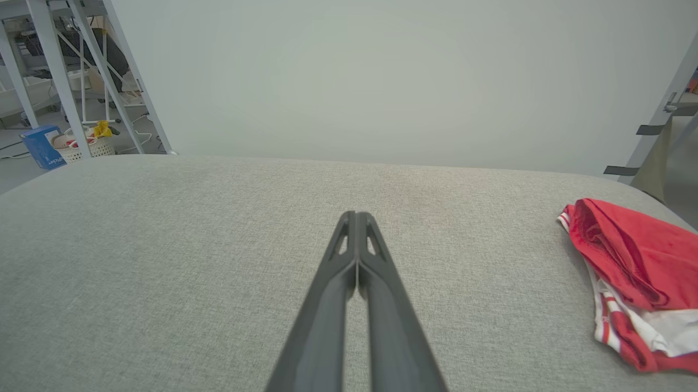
Range to the spot at column 459, row 247 (millimetres)? Roughly is fine.
Answer:
276 millimeters.
Range to the garment at pixel column 635, row 273 (millimetres)? Roughly is fine.
Answer:
206 millimeters.
Range to the spot at column 474, row 361 (millimetres)? Roughly is fine.
Answer:
189 millimeters.
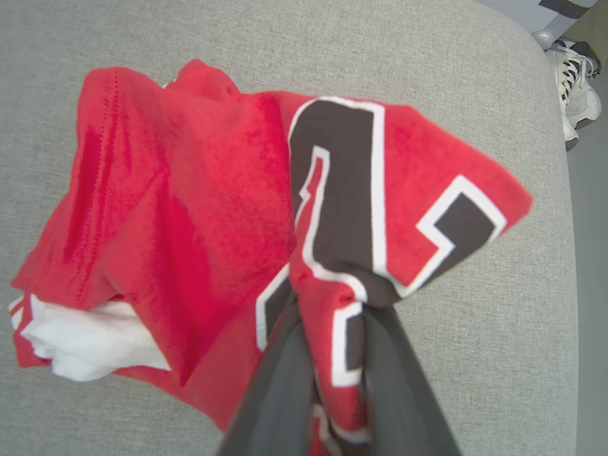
Range to the spot at column 481, row 90 (millimetres)? Roughly is fine.
Answer:
252 millimeters.
Range to the spot at column 606, row 206 (millimetres)? Roughly is fine.
Answer:
840 millimeters.
Range to the spot at column 499, row 260 (millimetres)? Roughly is fine.
Answer:
224 millimeters.
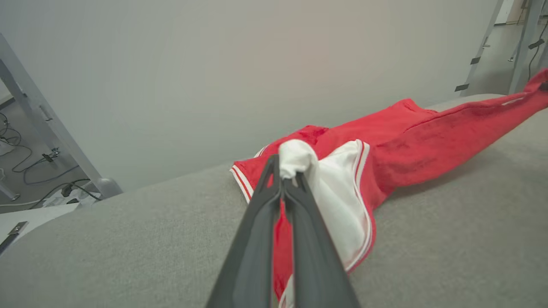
Range to the spot at column 135, row 206 (millimetres)? Roughly is fine.
Answer:
297 millimeters.
Range to the garment at pixel column 428, row 137 (millimetres)? Roughly is fine.
Answer:
245 millimeters.
Range to the spot at column 88, row 115 (millimetres)? Roughly is fine.
Answer:
449 millimeters.
